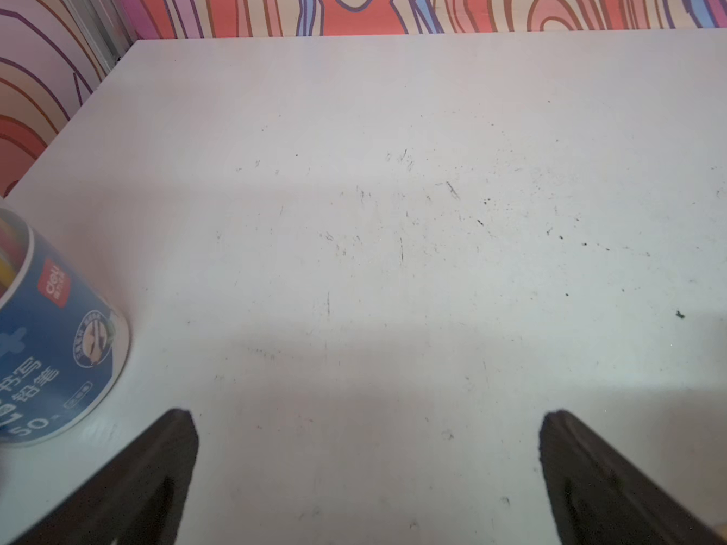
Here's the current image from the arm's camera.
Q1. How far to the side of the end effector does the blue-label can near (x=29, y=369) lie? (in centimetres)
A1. left by 12.3 cm

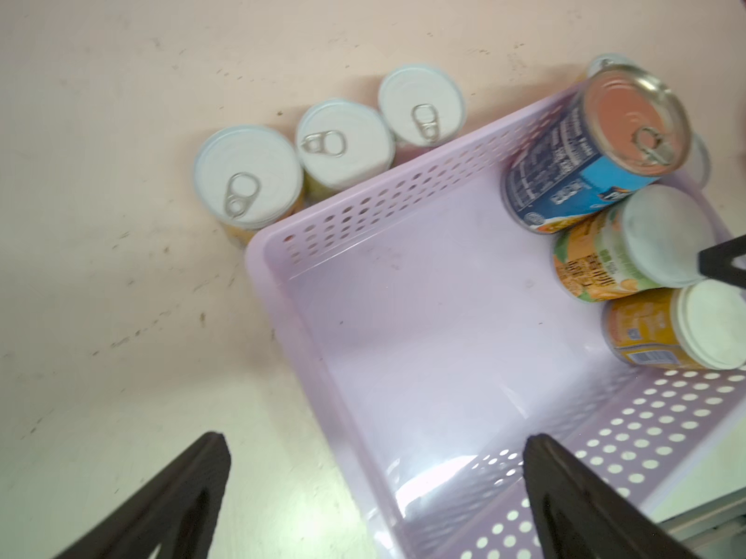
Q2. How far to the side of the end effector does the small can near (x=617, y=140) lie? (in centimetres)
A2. right by 16.8 cm

